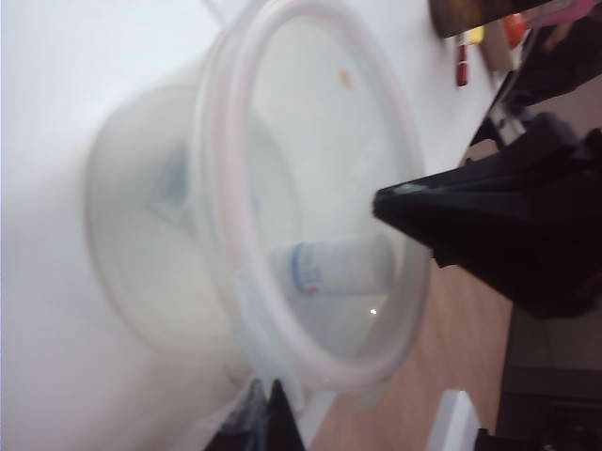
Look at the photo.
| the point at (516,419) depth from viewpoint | 321.8 cm |
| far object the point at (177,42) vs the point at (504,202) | the point at (177,42) |
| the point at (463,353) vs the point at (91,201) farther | the point at (463,353) |
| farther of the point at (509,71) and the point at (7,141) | the point at (509,71) |
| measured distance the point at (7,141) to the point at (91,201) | 3.4 cm |
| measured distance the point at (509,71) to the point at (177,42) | 95.1 cm |
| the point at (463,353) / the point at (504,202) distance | 295.0 cm |
